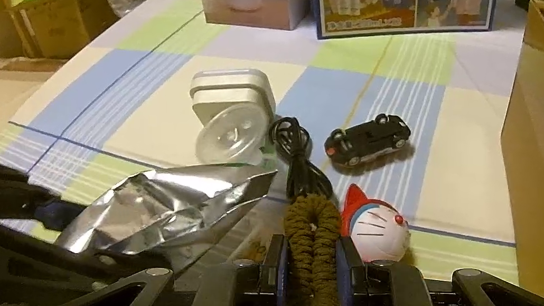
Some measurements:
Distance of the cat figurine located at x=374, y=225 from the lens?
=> about 21.2cm
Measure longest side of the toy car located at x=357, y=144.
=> about 6.6cm
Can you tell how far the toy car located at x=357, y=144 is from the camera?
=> about 29.4cm
